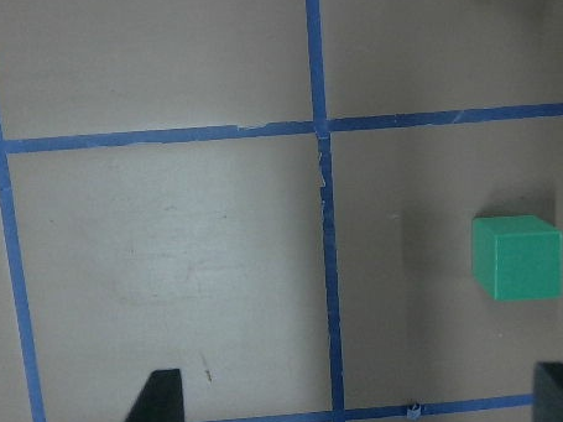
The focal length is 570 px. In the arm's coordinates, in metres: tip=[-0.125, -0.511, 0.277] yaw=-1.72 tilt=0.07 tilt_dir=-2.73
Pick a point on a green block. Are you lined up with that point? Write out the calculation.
Green block: pixel (519, 250)
Spot straight below the gripper: (311, 187)
Offset right in the picture ≈ 0.143 m
Offset up in the picture ≈ -0.039 m
Picture right, in the arm's axes = (cos(yaw), sin(yaw)) = (cos(-1.72), sin(-1.72)) = (-0.149, -0.989)
Picture up, in the arm's axes = (-sin(yaw), cos(yaw)) = (0.989, -0.149)
Move = offset right × picture right + offset up × picture up = 0.143 × (-0.149, -0.989) + (-0.039) × (0.989, -0.149) = (-0.060, -0.136) m
New position = tip + move = (-0.125, -0.511) + (-0.060, -0.136) = (-0.185, -0.647) m
Distance to move = √((-0.060)² + (-0.136)²) = 0.149 m
Lined up (within 0.02 m)? 0.149 ≥ 0.02, so no
